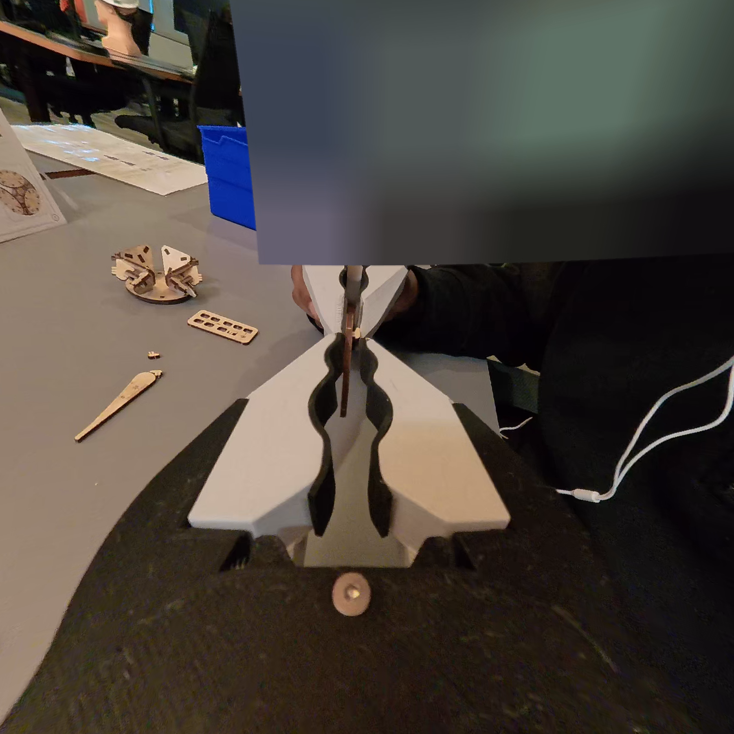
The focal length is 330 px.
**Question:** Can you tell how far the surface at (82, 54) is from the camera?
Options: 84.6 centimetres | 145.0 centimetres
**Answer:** 145.0 centimetres

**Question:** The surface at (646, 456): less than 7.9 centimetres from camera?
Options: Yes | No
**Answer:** No

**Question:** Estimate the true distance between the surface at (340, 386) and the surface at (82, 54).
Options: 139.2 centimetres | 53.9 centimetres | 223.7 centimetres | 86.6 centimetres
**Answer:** 223.7 centimetres

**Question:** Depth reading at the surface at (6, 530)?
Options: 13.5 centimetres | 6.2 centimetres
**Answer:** 13.5 centimetres

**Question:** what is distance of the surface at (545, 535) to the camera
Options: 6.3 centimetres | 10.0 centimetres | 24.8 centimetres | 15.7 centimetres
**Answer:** 6.3 centimetres

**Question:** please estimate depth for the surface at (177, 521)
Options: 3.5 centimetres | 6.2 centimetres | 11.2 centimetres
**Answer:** 6.2 centimetres

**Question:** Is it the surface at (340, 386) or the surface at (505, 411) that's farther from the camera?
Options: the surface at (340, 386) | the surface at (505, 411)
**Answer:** the surface at (505, 411)

